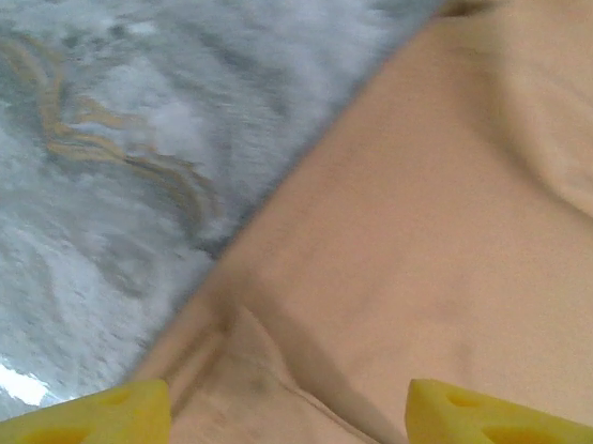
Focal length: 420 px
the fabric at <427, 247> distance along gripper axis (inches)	3
